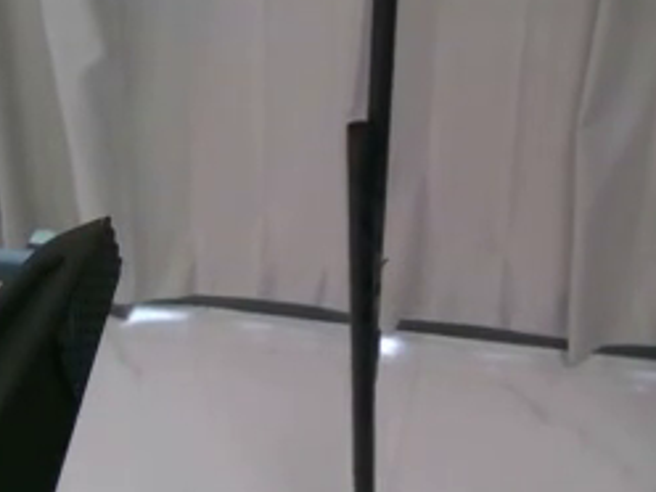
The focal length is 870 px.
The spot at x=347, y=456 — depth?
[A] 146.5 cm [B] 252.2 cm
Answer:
A
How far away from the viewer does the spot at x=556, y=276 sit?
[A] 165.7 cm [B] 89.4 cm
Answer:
A
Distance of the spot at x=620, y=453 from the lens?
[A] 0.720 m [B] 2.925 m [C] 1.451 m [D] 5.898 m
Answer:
C
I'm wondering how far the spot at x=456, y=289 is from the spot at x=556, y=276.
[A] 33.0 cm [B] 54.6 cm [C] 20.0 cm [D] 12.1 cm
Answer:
C
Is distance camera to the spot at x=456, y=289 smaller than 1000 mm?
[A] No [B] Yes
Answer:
A
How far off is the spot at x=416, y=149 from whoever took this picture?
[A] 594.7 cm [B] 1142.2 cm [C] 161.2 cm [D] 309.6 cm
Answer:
C
